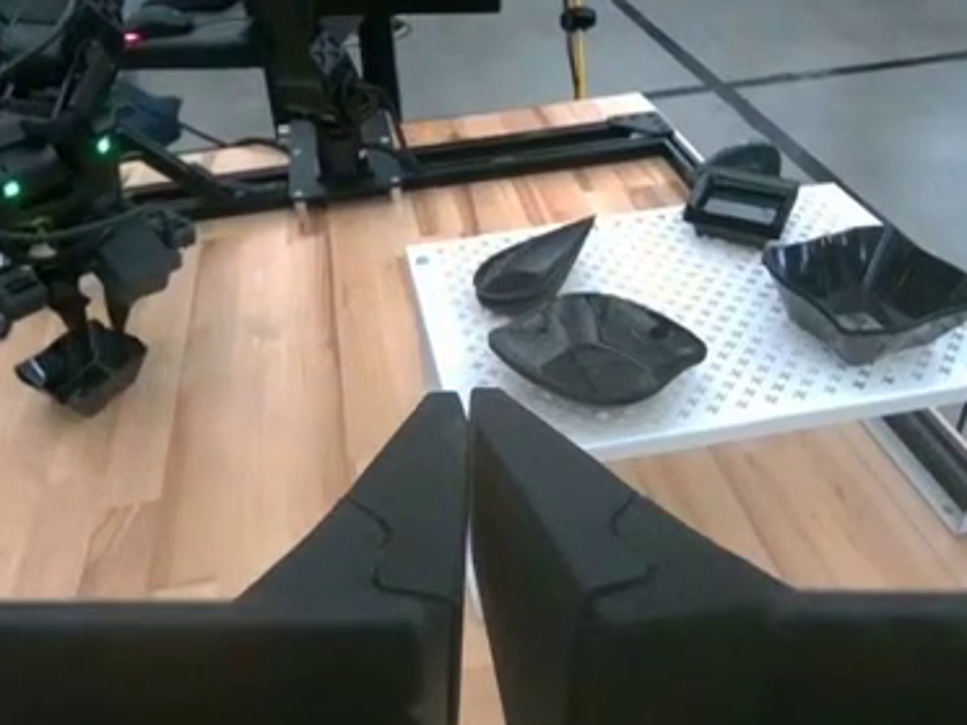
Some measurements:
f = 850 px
A gripper closing on the glossy black teardrop plate @ column 593, row 349 needs an opening of about 88 mm.
Measured in 3D, the distance from the white perforated board @ column 773, row 383 to the glossy black teardrop plate @ column 593, row 349 is 100 mm.
